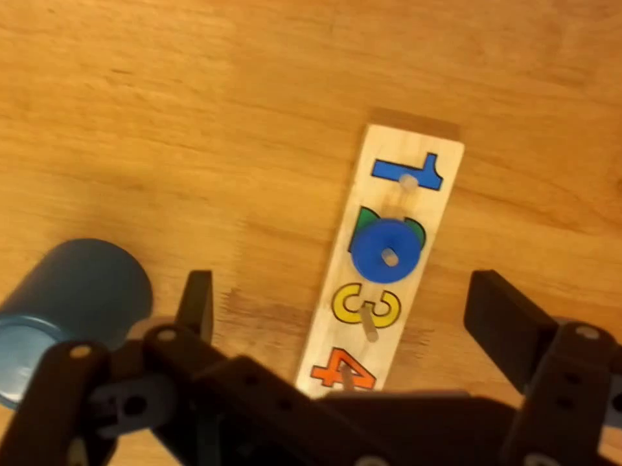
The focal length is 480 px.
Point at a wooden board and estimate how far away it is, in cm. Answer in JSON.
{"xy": [402, 138], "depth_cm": 26.7}
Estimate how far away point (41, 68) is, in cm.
27.3
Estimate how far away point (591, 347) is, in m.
0.110
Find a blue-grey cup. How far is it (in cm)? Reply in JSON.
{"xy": [81, 291], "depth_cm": 24.3}
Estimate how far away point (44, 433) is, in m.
0.082
